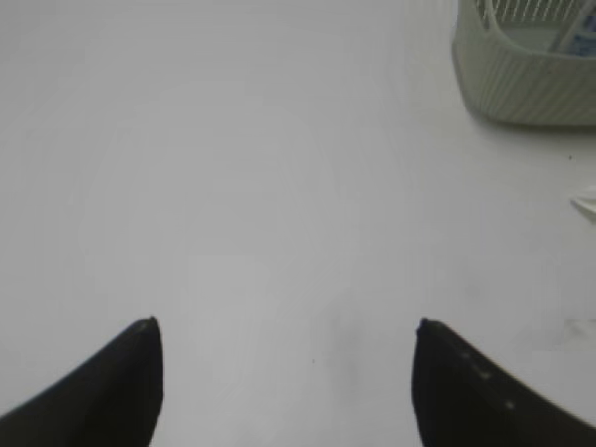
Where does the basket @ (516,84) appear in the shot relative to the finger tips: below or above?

above

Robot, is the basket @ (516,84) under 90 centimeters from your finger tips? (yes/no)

yes

